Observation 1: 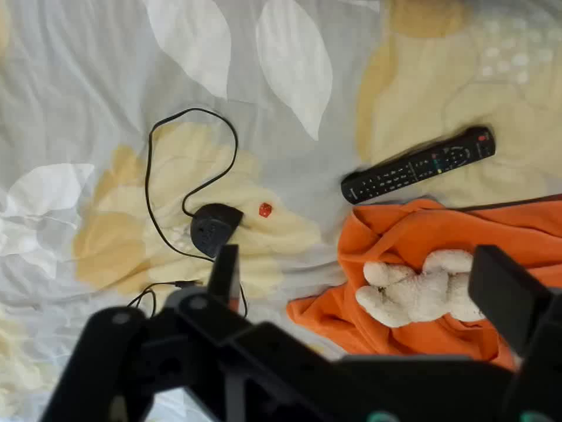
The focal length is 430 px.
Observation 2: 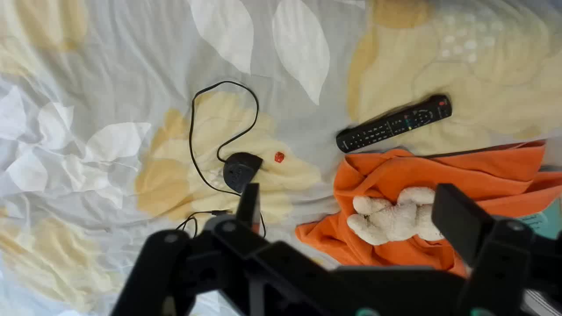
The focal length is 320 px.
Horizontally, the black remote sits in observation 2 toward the right.
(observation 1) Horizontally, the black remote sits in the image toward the right.
